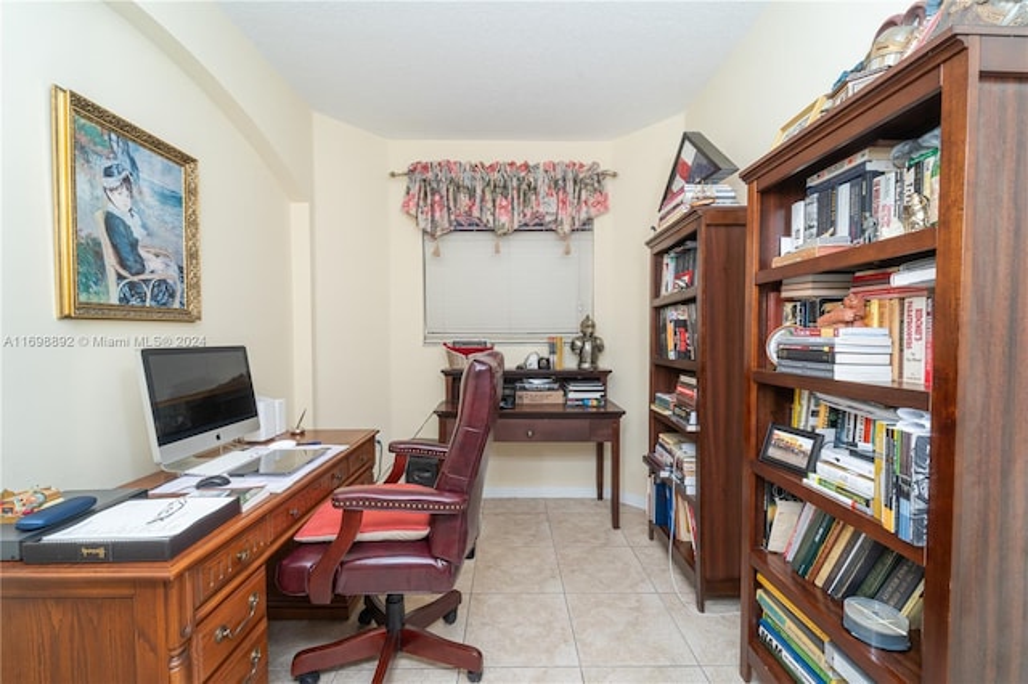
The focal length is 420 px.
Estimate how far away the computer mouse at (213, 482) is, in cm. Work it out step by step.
Endpoints: (195, 484), (230, 479)
True size: about 10.9 cm
Apparent size = sqrt((230 - 195)^2 + (484 - 479)^2) = 35 px
Distance from the camera = focal length * true size / apparent size = 420 * 10.9 / 35 = 130.8 cm
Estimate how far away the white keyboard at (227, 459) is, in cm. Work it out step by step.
Endpoints: (196, 475), (268, 447)
True size: about 28.9 cm
Apparent size = sqrt((268 - 196)^2 + (475 - 447)^2) = 77 px
Distance from the camera = focal length * true size / apparent size = 420 * 28.9 / 77 = 157.6 cm
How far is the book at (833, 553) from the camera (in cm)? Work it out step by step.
Endpoints: (850, 526), (816, 586)
True size: about 19.5 cm
Apparent size = sqrt((850 - 816)^2 + (586 - 526)^2) = 69 px
Distance from the camera = focal length * true size / apparent size = 420 * 19.5 / 69 = 118.7 cm
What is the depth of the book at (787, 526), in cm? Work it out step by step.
Endpoints: (789, 501), (773, 553)
True size: about 17.6 cm
Apparent size = sqrt((789 - 773)^2 + (553 - 501)^2) = 54 px
Distance from the camera = focal length * true size / apparent size = 420 * 17.6 / 54 = 136.9 cm
